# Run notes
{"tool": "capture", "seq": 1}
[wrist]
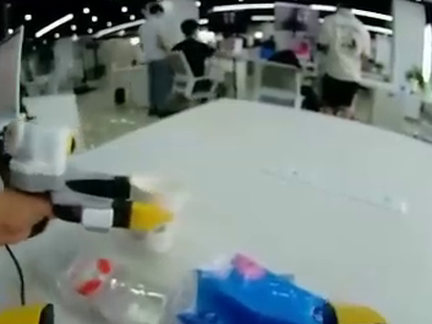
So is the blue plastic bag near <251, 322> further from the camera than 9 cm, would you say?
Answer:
Yes
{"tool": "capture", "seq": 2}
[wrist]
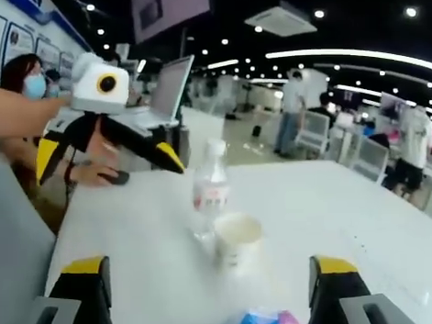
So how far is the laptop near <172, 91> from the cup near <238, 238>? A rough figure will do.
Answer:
61 cm
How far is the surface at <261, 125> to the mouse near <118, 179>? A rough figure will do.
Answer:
499 cm
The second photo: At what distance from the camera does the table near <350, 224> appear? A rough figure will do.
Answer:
41 cm
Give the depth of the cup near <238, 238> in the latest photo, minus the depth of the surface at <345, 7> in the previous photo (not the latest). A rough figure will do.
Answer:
-183 cm
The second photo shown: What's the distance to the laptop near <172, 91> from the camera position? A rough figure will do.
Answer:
69 cm
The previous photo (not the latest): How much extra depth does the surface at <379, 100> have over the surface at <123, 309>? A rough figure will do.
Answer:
225 cm
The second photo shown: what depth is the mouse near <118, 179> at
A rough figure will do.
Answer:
47 cm
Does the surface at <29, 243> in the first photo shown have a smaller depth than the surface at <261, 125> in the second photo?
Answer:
Yes
